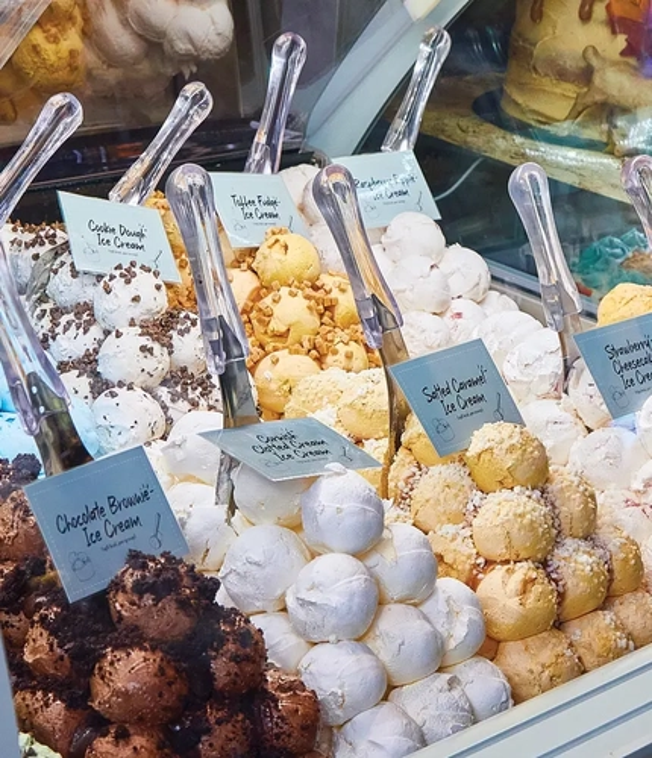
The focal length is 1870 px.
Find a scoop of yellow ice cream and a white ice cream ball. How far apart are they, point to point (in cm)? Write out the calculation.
Scoop of yellow ice cream: at (537, 664), depth ≈ 113.7 cm
White ice cream ball: at (263, 567), depth ≈ 107.6 cm
Offset in the image plane ≈ 17.7 cm
Depth offset = 113.7 - 107.6 = 6.1 cm
Straight-line distance = √(offset in the image plane² + depth offset²) = √(17.7² + 6.1²) = 18.7 cm
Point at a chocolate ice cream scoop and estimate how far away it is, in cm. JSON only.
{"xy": [137, 685], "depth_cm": 98.6}
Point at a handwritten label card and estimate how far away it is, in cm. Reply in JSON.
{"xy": [290, 449], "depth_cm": 113.8}
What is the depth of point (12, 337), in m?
1.113
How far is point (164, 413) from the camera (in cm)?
138.0
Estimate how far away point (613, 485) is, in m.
1.315
